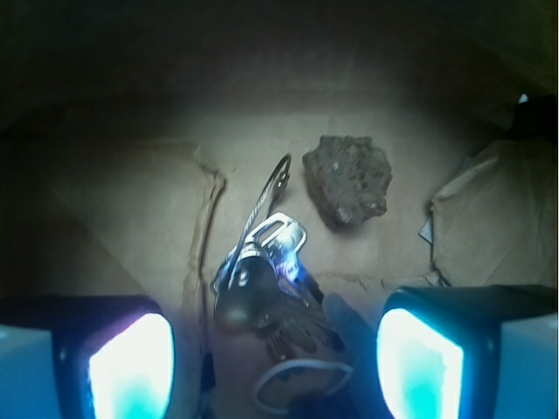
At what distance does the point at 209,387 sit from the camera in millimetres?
109

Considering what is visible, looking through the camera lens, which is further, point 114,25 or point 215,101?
point 215,101

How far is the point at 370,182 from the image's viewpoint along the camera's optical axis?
4.01 inches

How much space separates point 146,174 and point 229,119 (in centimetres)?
4.2

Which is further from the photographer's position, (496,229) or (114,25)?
(496,229)

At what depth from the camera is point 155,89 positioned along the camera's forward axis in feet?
0.385

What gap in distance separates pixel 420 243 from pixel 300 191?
5.8 cm

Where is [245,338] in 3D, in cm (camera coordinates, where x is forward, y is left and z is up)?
(11.3, 0.8, -4.9)

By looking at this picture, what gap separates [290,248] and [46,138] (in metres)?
0.115

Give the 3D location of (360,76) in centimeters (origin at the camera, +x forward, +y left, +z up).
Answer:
(12.0, -4.0, 5.9)

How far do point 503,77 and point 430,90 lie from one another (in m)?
0.029

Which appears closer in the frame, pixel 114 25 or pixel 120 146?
pixel 114 25

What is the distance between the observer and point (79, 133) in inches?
4.68

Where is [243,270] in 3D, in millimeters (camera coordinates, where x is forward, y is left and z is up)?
(116, 9, -23)

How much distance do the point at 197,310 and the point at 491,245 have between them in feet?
0.431

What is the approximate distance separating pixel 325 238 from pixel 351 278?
2.0 centimetres

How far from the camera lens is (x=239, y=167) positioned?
4.86 inches

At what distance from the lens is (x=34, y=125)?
11.4 centimetres

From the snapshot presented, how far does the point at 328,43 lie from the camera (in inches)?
4.32

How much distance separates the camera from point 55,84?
101mm

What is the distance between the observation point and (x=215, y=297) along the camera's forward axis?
0.375 feet
